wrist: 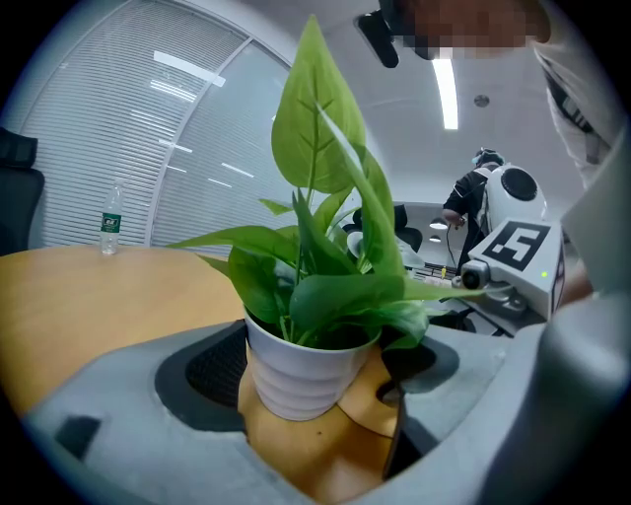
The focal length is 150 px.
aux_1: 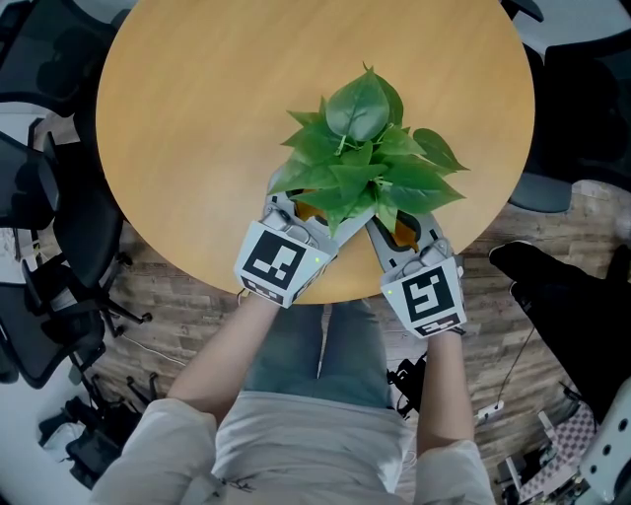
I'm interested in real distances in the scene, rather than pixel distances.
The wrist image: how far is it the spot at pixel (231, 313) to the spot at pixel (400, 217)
~89.1 cm
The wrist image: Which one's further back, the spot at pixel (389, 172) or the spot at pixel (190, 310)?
The spot at pixel (389, 172)
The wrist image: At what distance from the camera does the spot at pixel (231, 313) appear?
~23.9 cm
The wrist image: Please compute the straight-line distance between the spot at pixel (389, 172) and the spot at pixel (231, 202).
~343.9 cm
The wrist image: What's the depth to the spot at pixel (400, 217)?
~78.7 cm
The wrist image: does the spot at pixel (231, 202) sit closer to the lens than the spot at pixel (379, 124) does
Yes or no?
Yes
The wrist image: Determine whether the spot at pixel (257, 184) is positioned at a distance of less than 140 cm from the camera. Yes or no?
Yes
